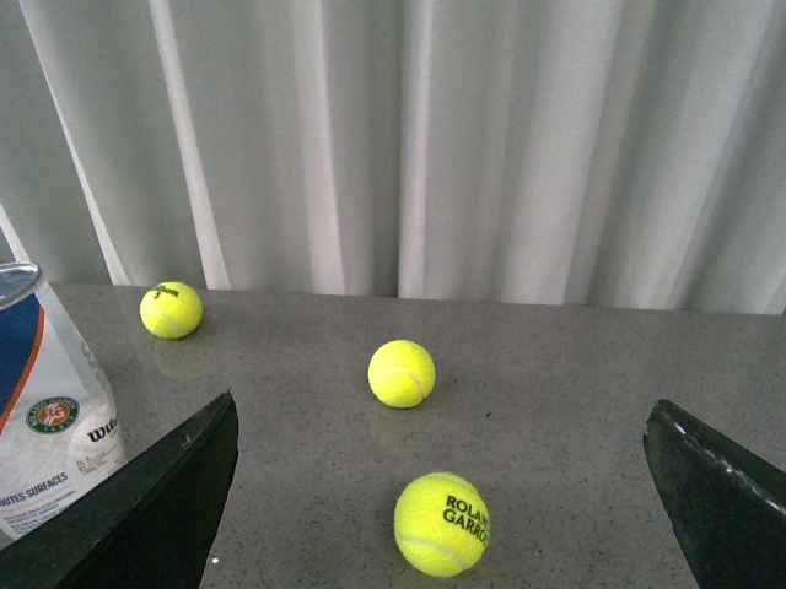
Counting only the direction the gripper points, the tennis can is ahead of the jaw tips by 122 millimeters.
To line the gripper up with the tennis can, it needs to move 199 millimeters left.
